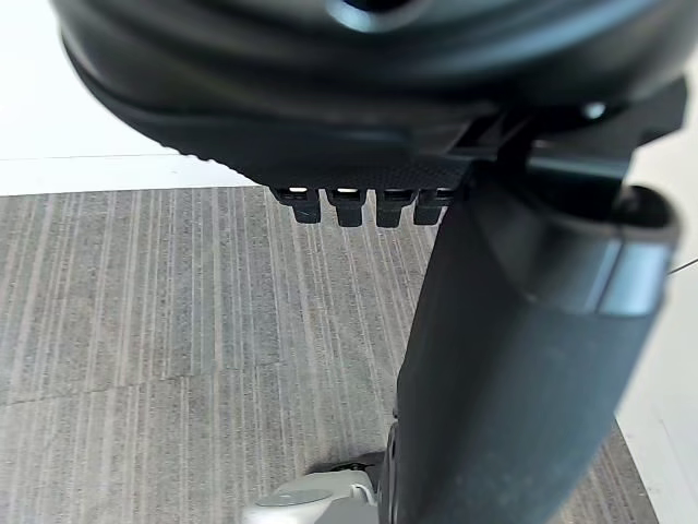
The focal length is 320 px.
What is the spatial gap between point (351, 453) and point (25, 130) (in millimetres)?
807

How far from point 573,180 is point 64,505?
2.291ft

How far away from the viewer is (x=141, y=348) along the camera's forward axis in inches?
22.13

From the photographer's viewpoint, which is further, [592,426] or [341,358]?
[341,358]

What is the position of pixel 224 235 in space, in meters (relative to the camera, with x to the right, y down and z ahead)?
(-0.294, -0.092, 0.690)

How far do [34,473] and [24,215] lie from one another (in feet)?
1.55

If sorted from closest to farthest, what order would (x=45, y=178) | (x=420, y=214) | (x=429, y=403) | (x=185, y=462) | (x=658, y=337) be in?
(x=429, y=403) < (x=420, y=214) < (x=185, y=462) < (x=658, y=337) < (x=45, y=178)

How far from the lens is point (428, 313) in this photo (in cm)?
6.6

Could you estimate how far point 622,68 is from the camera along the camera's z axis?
0.04 m

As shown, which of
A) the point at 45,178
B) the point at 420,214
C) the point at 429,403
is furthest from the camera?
the point at 45,178

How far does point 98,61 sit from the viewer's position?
0.04m

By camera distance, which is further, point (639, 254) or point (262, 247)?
point (262, 247)

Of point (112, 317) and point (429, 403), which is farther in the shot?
point (112, 317)

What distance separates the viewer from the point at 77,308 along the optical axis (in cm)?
57.0

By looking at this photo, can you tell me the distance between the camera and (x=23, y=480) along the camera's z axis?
453 mm

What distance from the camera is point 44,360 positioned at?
20.62 inches

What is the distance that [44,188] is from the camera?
0.65m

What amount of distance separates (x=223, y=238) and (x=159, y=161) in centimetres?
19.6

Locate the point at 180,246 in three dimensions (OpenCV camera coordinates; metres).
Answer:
(-0.369, -0.066, 0.661)

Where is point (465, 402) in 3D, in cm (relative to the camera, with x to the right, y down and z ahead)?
(1.7, 2.0, 5.3)

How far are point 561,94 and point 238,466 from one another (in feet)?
2.02

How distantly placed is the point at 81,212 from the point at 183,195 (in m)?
0.19

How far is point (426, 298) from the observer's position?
0.225ft
